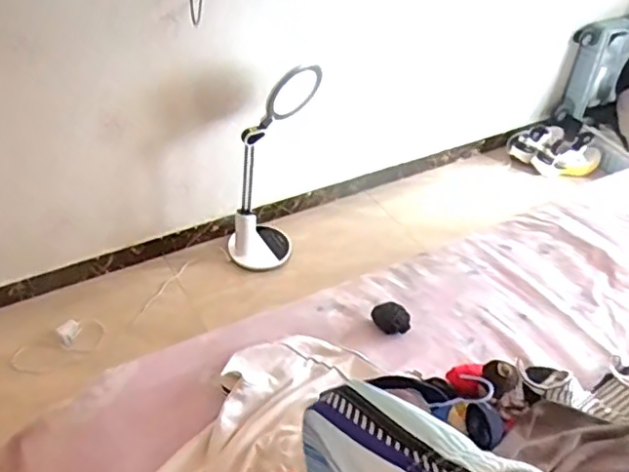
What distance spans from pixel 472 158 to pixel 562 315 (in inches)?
45.01

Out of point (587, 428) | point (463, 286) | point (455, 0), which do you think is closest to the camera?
point (587, 428)

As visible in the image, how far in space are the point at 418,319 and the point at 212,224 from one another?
2.814 ft

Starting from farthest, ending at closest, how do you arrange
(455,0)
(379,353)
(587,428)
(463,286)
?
(455,0), (463,286), (379,353), (587,428)

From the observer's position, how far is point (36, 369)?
1591 mm

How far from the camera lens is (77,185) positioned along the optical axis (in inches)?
68.31

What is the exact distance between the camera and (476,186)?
2.137 m

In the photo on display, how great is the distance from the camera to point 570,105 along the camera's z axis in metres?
2.374

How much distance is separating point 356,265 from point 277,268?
24.6 centimetres

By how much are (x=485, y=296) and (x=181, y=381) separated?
1.994 feet

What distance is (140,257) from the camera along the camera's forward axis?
5.906 ft

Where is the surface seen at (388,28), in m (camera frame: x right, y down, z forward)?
(0.214, -0.600, 1.805)

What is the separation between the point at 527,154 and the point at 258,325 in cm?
146.7

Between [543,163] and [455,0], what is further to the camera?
[543,163]

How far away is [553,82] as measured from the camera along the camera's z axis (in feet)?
7.463

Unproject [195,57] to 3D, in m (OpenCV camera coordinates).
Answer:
(-0.293, -0.440, 1.520)

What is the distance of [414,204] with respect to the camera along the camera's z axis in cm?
208.6

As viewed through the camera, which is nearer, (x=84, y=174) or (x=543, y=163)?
(x=84, y=174)

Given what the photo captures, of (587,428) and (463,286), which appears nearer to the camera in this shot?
(587,428)

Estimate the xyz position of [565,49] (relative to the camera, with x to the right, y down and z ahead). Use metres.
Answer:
(0.879, -0.656, 2.204)

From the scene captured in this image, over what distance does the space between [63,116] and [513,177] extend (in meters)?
1.483

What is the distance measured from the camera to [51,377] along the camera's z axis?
159.9cm

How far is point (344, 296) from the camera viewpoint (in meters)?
1.264
